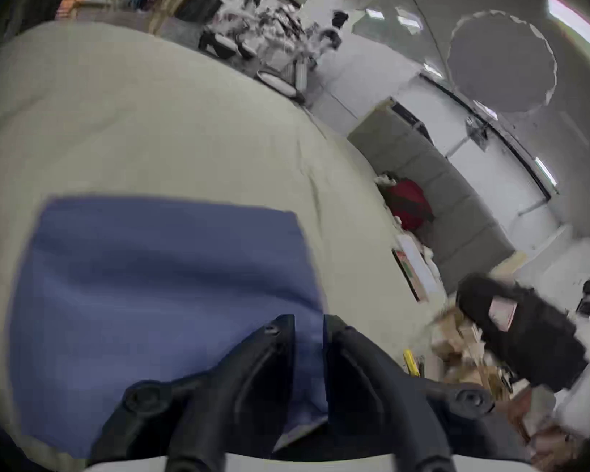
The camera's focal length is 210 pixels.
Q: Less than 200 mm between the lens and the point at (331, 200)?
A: nope
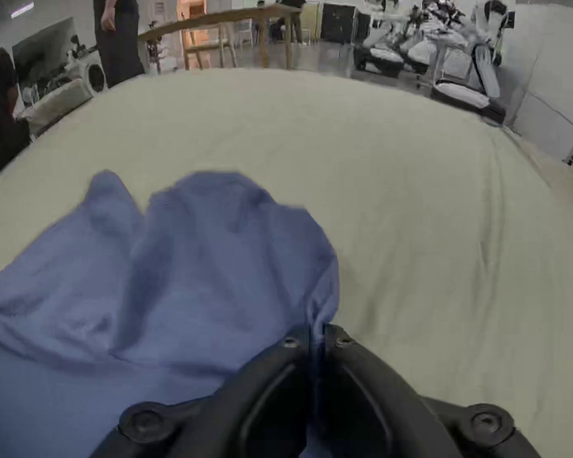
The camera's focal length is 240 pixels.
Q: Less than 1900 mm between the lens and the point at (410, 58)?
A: nope
